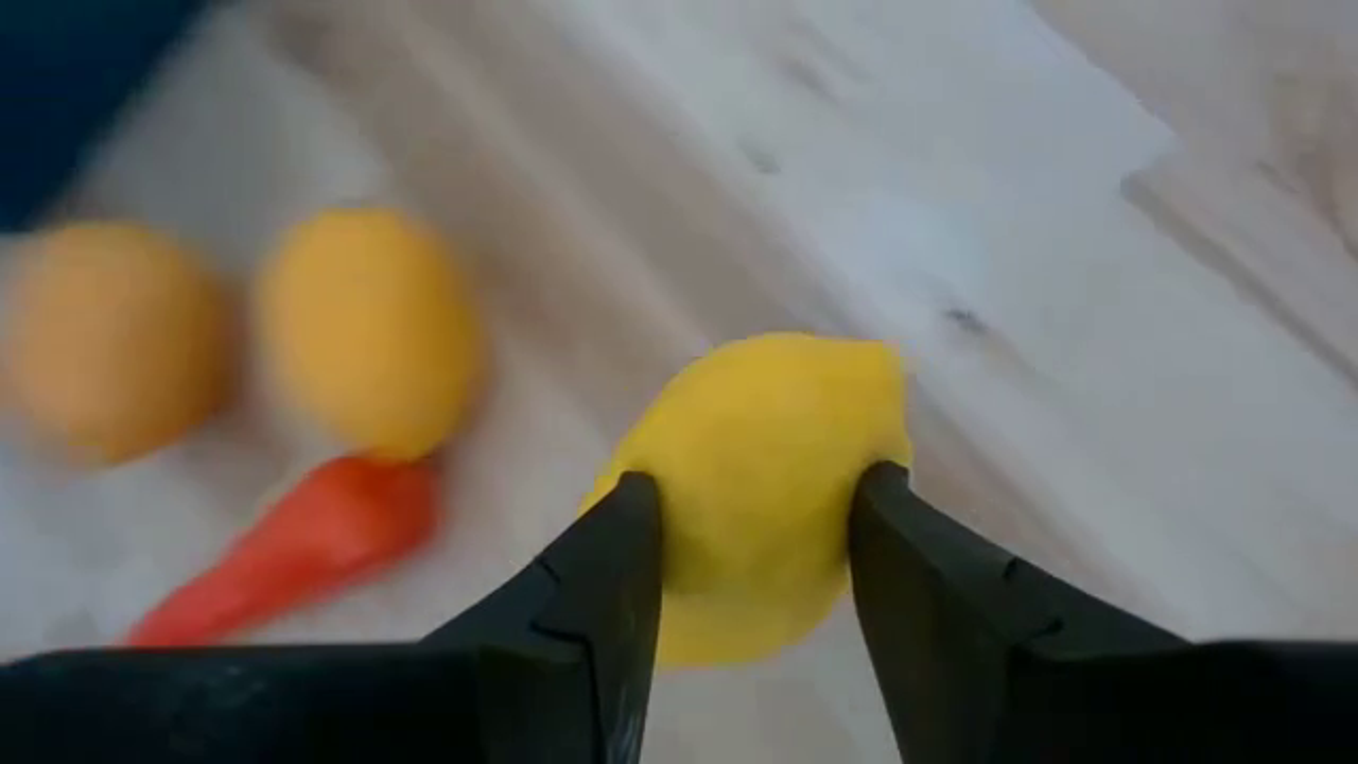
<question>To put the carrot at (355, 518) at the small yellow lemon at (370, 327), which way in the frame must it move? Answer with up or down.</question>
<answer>up</answer>
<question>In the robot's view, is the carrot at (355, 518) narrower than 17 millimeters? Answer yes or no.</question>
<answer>no</answer>
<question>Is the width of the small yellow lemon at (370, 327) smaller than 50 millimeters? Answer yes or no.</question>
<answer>no</answer>
